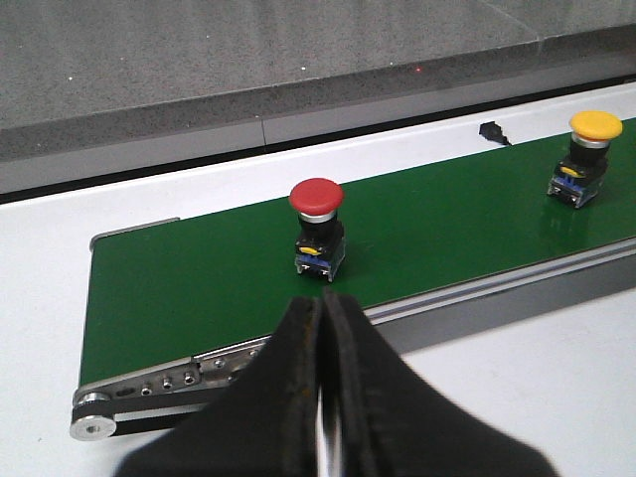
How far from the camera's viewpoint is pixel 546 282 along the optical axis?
15.70 inches

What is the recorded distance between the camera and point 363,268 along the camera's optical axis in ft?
1.274

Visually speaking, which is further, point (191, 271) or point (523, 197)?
point (523, 197)

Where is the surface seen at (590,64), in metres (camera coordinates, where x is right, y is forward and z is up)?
(0.382, 0.691, 0.214)

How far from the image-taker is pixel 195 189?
0.592m

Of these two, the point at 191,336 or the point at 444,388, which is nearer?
the point at 191,336

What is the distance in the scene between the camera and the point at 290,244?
0.415 m

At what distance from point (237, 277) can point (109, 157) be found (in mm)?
305

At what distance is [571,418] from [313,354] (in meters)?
0.345

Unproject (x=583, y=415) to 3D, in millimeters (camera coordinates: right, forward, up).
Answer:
(193, 357, -145)

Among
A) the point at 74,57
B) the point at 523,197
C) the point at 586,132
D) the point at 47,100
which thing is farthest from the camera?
the point at 74,57

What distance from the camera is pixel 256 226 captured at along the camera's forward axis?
436 millimetres

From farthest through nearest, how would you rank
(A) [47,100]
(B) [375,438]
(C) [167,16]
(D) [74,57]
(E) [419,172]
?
(C) [167,16], (D) [74,57], (A) [47,100], (E) [419,172], (B) [375,438]

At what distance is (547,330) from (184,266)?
0.308 meters

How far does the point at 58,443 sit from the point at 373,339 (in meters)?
0.371

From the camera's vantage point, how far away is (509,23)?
2.191 feet

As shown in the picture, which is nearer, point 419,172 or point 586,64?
point 419,172

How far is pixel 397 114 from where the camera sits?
26.08 inches

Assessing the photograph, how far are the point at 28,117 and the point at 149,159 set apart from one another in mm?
135

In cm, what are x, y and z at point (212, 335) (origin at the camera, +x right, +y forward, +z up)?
(-7.6, 34.9, -8.5)

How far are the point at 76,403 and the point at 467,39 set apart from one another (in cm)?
58.9

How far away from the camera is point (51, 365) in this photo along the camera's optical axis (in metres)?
0.419

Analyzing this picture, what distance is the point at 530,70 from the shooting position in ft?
2.172
